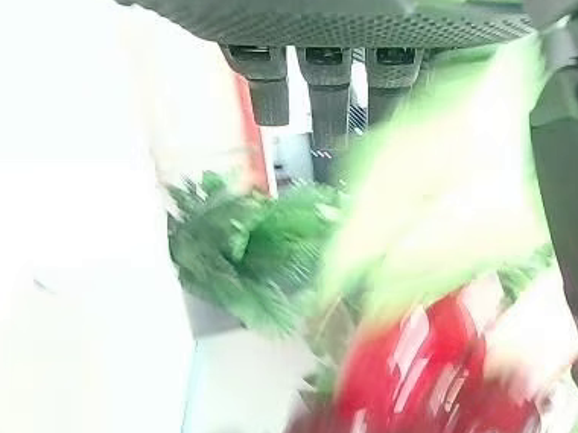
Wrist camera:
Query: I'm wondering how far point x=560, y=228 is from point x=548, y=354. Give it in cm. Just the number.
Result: 8.2
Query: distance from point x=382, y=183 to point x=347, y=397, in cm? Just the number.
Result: 6.9
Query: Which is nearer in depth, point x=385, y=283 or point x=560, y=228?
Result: point x=560, y=228
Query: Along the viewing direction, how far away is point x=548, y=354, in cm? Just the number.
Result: 13.8
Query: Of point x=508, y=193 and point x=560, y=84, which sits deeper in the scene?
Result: point x=508, y=193
